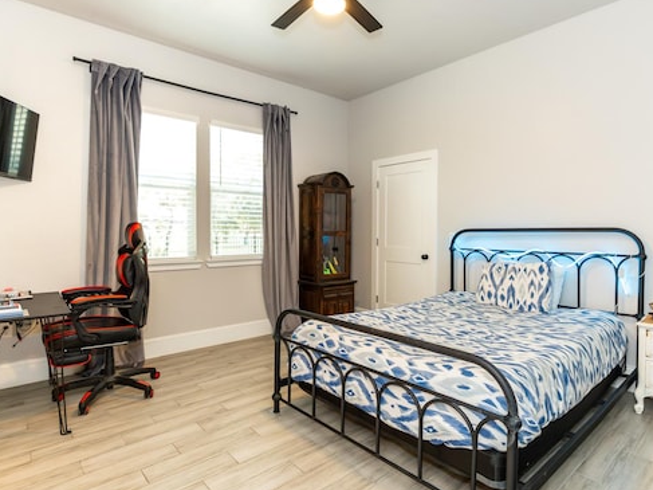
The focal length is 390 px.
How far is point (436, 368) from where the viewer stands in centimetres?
180

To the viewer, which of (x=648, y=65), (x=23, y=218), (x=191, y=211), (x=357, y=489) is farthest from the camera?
(x=191, y=211)

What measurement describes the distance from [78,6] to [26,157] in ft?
4.27

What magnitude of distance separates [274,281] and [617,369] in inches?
133

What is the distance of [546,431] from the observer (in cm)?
178

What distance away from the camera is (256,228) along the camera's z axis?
464 cm

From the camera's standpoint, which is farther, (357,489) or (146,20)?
(146,20)

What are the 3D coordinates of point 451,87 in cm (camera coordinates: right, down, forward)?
(135, -169, 412)

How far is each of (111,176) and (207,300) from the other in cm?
151

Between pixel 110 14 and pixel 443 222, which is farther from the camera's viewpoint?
pixel 443 222

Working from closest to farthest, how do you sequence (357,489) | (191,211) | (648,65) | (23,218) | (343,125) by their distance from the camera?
1. (357,489)
2. (648,65)
3. (23,218)
4. (191,211)
5. (343,125)

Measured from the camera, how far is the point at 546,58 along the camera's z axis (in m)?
3.33

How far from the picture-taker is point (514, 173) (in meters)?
3.58

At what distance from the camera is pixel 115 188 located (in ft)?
11.8

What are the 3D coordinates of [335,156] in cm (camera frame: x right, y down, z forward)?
(15, -121, 536)

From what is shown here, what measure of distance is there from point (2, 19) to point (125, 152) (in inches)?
48.3

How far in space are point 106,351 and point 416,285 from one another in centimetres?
311

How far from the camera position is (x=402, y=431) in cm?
190

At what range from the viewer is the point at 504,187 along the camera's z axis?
3658 mm

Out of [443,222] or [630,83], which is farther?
[443,222]

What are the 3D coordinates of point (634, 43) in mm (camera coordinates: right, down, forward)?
(2359, -1537, 2814)

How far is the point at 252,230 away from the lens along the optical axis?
4.61 meters

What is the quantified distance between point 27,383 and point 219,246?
195 cm
